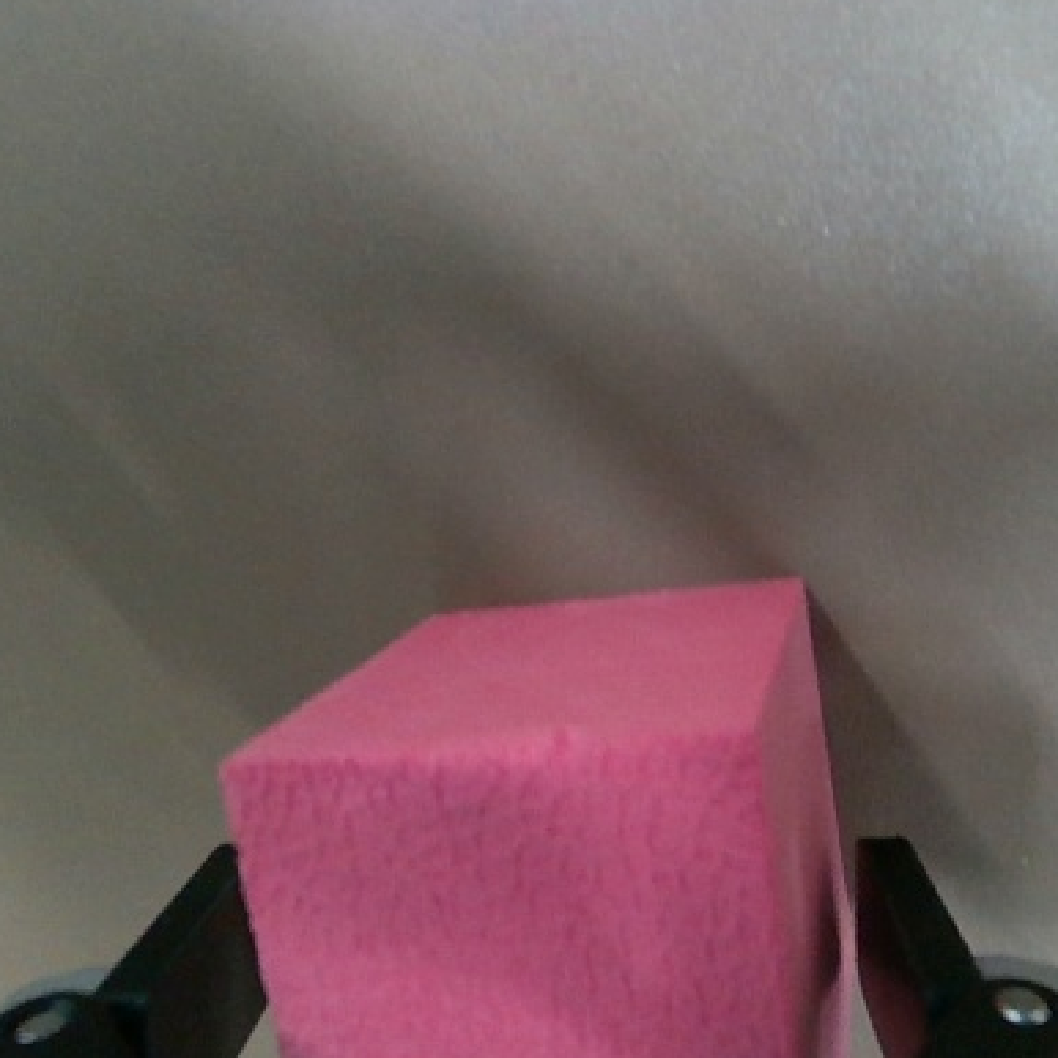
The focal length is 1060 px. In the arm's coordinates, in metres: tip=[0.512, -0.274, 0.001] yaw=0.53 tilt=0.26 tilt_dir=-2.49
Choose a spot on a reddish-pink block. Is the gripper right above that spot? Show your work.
Reddish-pink block: at (549, 886)
Where the gripper would land: (567, 864)
Offset right in the picture ~ 0.015 m
Offset up in the picture ~ 0.028 m (measured in the arm's xy plane; from this camera angle, the point appears below the landing spot)
Picture right, in the arm's axes = (cos(yaw), sin(yaw)) = (cos(0.53), sin(0.53)) = (0.863, 0.506)
Picture up, in the arm's axes = (-sin(yaw), cos(yaw)) = (-0.506, 0.863)
Move = offset right * picture right + offset up * picture up = 0.015 * (0.863, 0.506) + 0.028 * (-0.506, 0.863) = (-0.001, 0.032) m
Goal = tip + move = (0.512, -0.274) + (-0.001, 0.032) = (0.511, -0.242) m
Length of the move = sqrt((-0.001)**2 + 0.032**2) = 0.032 m
Lined up (within 0.02 m)? 0.032 >= 0.02, so no
